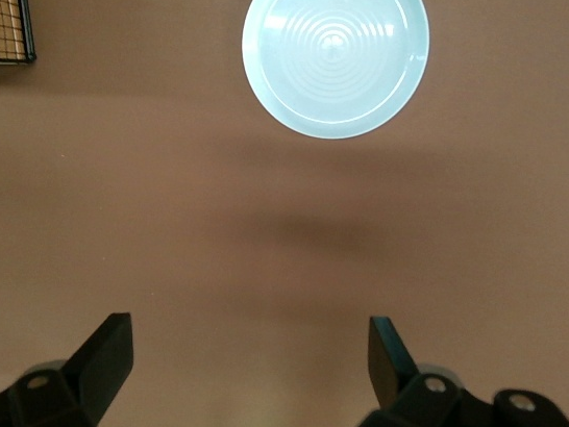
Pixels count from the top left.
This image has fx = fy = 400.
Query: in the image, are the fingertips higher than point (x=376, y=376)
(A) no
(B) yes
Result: B
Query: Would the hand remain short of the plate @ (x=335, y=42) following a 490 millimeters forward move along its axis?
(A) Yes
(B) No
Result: B
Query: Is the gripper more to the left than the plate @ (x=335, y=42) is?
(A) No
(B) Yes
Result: B
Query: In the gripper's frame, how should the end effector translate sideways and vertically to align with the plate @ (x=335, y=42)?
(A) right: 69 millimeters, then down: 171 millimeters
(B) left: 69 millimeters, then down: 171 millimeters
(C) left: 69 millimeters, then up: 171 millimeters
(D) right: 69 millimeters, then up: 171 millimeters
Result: D
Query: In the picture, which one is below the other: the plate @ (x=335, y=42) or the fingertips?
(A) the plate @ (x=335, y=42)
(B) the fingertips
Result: B
